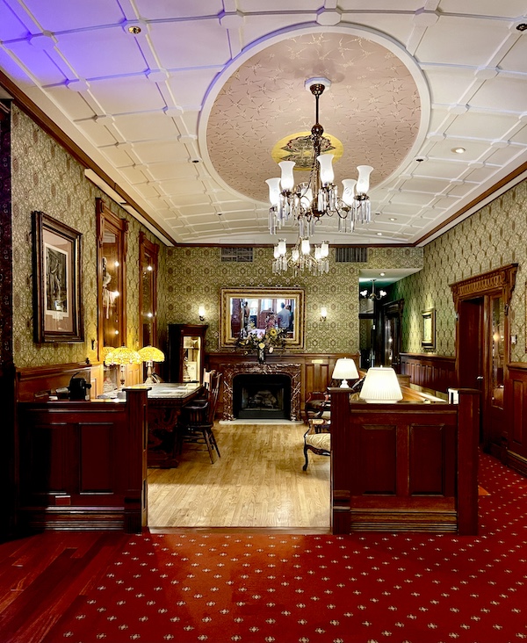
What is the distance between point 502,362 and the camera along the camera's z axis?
6738 millimetres

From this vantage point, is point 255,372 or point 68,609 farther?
point 255,372

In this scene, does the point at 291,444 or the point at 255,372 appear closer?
the point at 291,444

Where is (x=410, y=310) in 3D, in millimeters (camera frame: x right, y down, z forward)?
(3559, -266, 11781)

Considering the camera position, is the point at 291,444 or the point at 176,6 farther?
the point at 291,444

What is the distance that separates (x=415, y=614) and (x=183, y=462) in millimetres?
4203

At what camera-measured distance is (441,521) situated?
4.04 m

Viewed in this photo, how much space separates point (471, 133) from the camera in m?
4.96

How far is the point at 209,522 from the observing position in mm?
4320

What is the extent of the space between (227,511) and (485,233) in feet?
17.7

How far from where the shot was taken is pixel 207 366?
404 inches

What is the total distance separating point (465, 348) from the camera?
8133 millimetres

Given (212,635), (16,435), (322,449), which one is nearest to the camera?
(212,635)

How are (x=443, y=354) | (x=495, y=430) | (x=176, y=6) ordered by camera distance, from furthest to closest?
(x=443, y=354), (x=495, y=430), (x=176, y=6)

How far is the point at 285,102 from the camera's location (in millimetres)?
4508

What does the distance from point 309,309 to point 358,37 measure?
719 cm

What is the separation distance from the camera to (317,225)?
9500 mm

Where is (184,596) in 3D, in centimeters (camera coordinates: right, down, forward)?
(-48, 168, 297)

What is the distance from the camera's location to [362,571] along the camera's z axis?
3.33 meters

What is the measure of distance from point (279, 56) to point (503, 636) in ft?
13.4

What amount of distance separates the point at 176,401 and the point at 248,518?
197 cm

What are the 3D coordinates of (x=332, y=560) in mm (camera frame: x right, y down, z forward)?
(494, 1714, 3486)

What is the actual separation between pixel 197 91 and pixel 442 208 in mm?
4886
